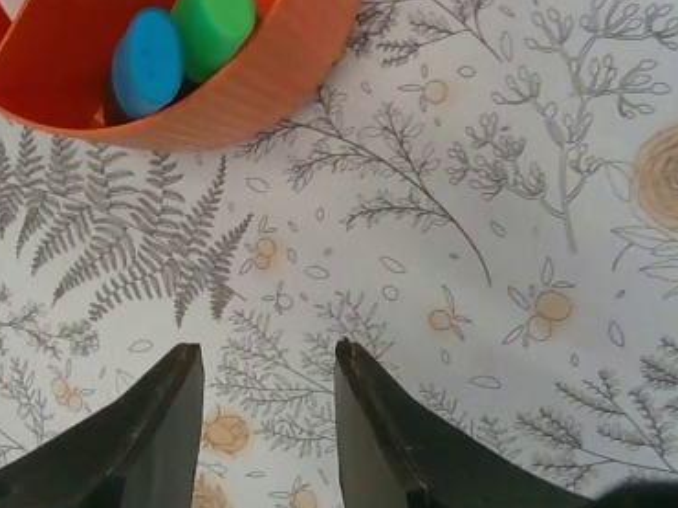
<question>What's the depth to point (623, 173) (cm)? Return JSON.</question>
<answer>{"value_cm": 27.3}</answer>
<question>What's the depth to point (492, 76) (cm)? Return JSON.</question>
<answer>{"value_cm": 28.3}</answer>
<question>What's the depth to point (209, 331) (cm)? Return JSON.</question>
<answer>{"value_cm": 31.5}</answer>
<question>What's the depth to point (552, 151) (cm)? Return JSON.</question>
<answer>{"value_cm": 27.9}</answer>
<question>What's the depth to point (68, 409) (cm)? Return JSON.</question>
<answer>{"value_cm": 33.3}</answer>
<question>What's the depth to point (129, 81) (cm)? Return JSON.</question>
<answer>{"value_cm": 19.3}</answer>
